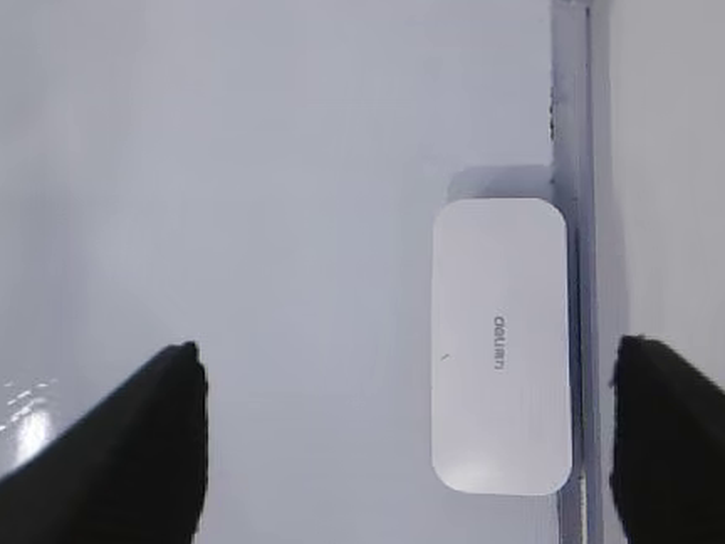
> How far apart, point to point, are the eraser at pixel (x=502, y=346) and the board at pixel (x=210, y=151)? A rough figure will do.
approx. 18 cm
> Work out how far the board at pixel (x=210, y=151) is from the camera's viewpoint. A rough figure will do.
approx. 43 cm
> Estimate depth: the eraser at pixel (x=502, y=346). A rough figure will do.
approx. 36 cm
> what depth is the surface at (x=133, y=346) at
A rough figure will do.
approx. 43 cm
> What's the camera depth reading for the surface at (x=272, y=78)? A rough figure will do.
approx. 43 cm
